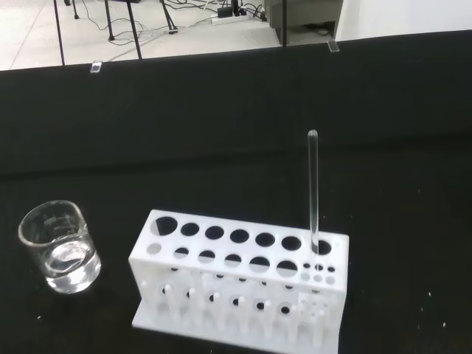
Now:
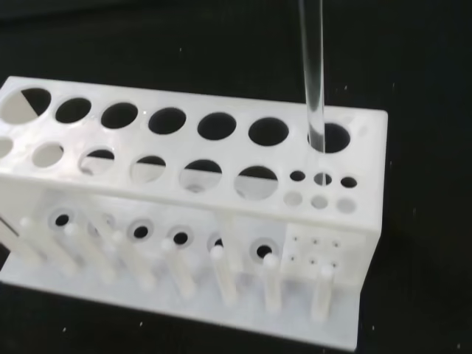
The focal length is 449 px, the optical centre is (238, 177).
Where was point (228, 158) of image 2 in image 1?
[272, 256]
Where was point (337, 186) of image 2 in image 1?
[325, 271]
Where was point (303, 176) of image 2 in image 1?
[309, 266]
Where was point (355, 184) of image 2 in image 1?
[334, 270]
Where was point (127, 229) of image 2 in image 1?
[205, 296]
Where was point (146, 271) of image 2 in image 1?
[223, 318]
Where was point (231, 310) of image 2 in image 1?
[269, 341]
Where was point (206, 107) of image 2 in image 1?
[258, 229]
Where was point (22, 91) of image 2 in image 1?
[158, 217]
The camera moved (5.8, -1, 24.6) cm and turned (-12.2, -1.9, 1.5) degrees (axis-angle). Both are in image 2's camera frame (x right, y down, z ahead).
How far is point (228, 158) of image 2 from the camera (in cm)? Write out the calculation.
Same point in image 1: (272, 256)
Lens distortion: small
Without the rotation = (272, 256) rotated by (12.2, 1.9, -1.5) degrees = (287, 159)
Shift in x = 287 − 228 = 59 px
Pixels from centre = 287 − 238 = 49 px
Depth = (focal length × move right − pixels from centre × move ahead) ÷ shift = (449 × 5.8 − 49 × 24.6) ÷ 59 = (2604.2 − 1205.4) ÷ 59 = 1398.8 ÷ 59 = 23.7 cm
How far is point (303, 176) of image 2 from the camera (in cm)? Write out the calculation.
Same point in image 1: (309, 266)
Lens distortion: small
Without the rotation = (309, 266) rotated by (12.2, 1.9, -1.5) degrees = (324, 167)
Shift in x = 324 − 303 = 21 px
Pixels from centre = 324 − 238 = 86 px
Depth = (focal length × move right − pixels from centre × move ahead) ÷ shift = (449 × 5.8 − 86 × 24.6) ÷ 21 = (2604.2 − 2115.6) ÷ 21 = 488.6 ÷ 21 = 23.3 cm
